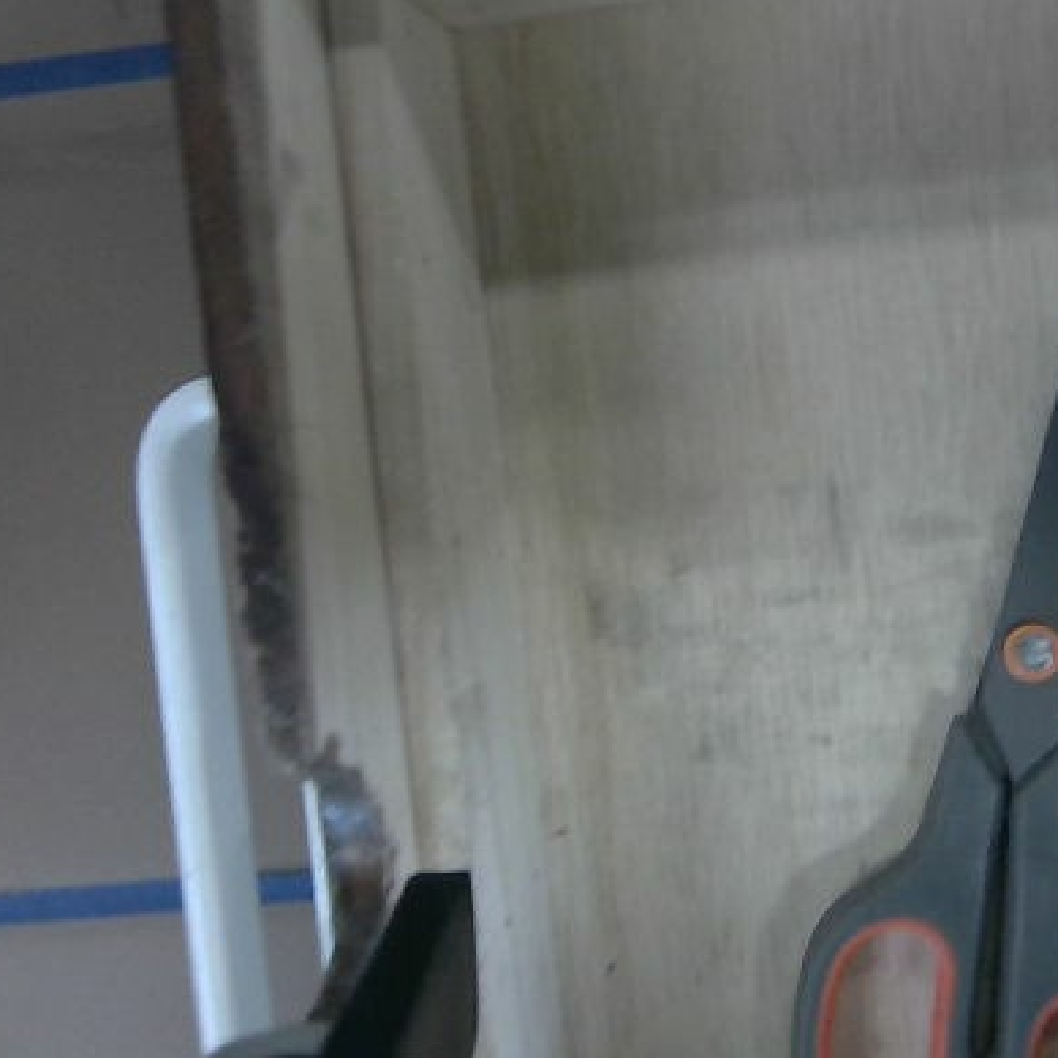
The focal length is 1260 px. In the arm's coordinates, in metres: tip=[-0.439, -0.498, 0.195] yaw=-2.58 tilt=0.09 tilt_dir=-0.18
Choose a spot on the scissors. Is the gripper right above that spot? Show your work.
Scissors: pixel (1034, 697)
Spot straight below the gripper: (803, 733)
Offset right in the picture: about 0.043 m
Offset up in the picture: about 0.010 m
Picture right, in the arm's axes = (cos(yaw), sin(yaw)) = (cos(-2.58), sin(-2.58)) = (-0.846, -0.533)
Picture up, in the arm's axes = (-sin(yaw), cos(yaw)) = (0.533, -0.846)
Move = offset right * picture right + offset up * picture up = 0.043 * (-0.846, -0.533) + 0.010 * (0.533, -0.846) = (-0.031, -0.031) m
Goal = tip + move = (-0.439, -0.498) + (-0.031, -0.031) = (-0.470, -0.529) m
Length of the move = sqrt((-0.031)^2 + (-0.031)^2) = 0.044 m
Lined up (within 0.02 m)? 0.044 >= 0.02, so no
